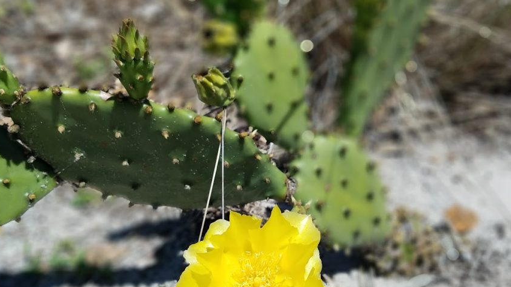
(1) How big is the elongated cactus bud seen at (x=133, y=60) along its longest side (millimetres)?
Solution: 34 millimetres.
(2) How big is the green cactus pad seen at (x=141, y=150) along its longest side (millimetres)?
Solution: 130 millimetres.
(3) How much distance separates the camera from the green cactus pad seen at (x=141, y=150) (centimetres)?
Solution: 35.0 centimetres.
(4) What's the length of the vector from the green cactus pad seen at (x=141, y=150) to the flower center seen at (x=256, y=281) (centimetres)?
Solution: 8.1 centimetres.
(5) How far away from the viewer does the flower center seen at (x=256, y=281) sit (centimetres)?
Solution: 32.5 centimetres.
